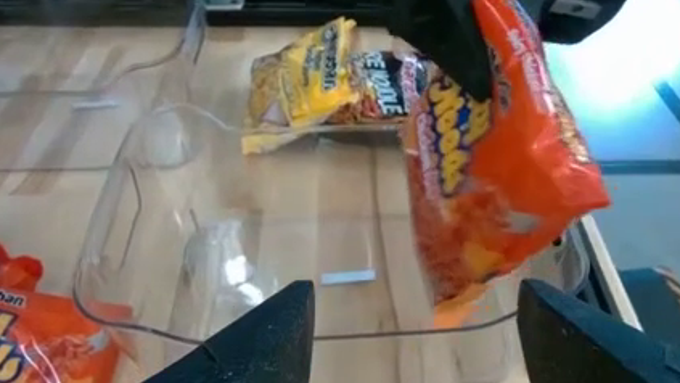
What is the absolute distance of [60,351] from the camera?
1.009 ft

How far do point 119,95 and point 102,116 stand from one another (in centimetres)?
3.5

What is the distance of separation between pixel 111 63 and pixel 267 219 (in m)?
0.30

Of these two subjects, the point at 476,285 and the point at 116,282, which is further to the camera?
the point at 116,282

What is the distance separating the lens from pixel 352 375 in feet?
1.08

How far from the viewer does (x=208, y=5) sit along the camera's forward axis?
661mm

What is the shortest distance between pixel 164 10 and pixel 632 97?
201.6cm

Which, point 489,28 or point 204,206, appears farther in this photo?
point 204,206

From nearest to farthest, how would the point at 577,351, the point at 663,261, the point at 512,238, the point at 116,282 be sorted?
the point at 577,351
the point at 512,238
the point at 116,282
the point at 663,261

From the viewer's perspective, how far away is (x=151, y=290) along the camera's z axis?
1.247 ft

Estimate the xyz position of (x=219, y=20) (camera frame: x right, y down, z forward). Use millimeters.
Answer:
(-145, -208, 665)

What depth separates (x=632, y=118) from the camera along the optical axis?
1978mm

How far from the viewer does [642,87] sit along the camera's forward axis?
213.1 cm

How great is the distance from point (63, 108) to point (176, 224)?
20.9 centimetres

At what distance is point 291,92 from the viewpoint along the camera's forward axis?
46.3 cm

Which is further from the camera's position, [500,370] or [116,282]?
[116,282]

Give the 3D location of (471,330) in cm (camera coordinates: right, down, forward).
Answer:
(9.0, 9.4, 34.7)

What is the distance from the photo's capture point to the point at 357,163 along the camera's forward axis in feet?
1.57

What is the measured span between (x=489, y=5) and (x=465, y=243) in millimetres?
115

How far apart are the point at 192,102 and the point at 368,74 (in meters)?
0.18

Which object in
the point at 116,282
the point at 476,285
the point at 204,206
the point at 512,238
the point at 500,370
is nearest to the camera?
the point at 512,238

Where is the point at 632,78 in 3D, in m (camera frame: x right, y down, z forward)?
(1.255, -0.487, 2.185)

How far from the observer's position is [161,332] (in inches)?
13.91
